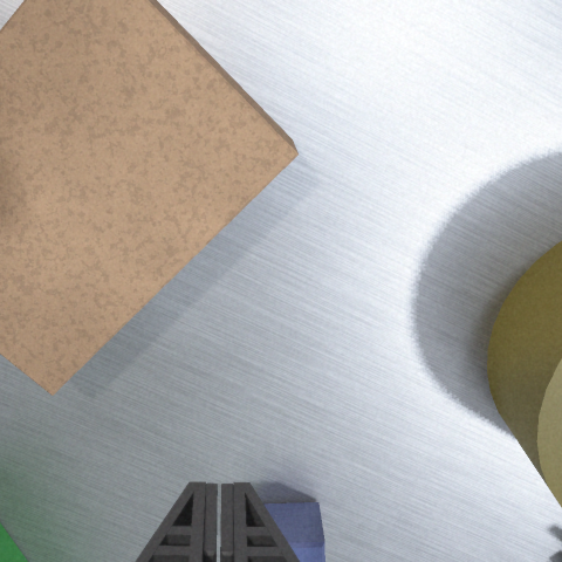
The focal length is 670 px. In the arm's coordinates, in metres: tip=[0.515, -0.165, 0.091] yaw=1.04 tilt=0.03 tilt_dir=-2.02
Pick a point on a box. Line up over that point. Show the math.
Box: at (70, 178)
Where the gripper would land: (231, 293)
Offset right in the picture ≈ -0.049 m
Offset up in the picture ≈ 0.049 m
Picture right, in the arm's axes = (cos(yaw), sin(yaw)) = (cos(1.04), sin(1.04)) = (0.506, 0.862)
Picture up, in the arm's axes = (-sin(yaw), cos(yaw)) = (-0.862, 0.506)
Move = offset right × picture right + offset up × picture up = -0.049 × (0.506, 0.862) + 0.049 × (-0.862, 0.506) = (-0.067, -0.017) m
New position = tip + move = (0.515, -0.165) + (-0.067, -0.017) = (0.448, -0.182) m
Length of the move = √((-0.067)² + (-0.017)²) = 0.069 m
Lined up before the move (within 0.02 m)? 0.069 ≥ 0.02, so no
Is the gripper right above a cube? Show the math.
Cube: at (301, 528)
Where the gripper would land: (231, 293)
Offset right in the picture ≈ 0.031 m
Offset up in the picture ≈ -0.092 m
Picture right, in the arm's axes = (cos(yaw), sin(yaw)) = (cos(1.04), sin(1.04)) = (0.506, 0.862)
Picture up, in the arm's axes = (-sin(yaw), cos(yaw)) = (-0.862, 0.506)
Move = offset right × picture right + offset up × picture up = 0.031 × (0.506, 0.862) + (-0.092) × (-0.862, 0.506) = (0.095, -0.020) m
New position = tip + move = (0.515, -0.165) + (0.095, -0.020) = (0.610, -0.185) m
Length of the move = √(0.095² + (-0.020)²) = 0.097 m
Lined up (within 0.02 m)? 0.097 ≥ 0.02, so no
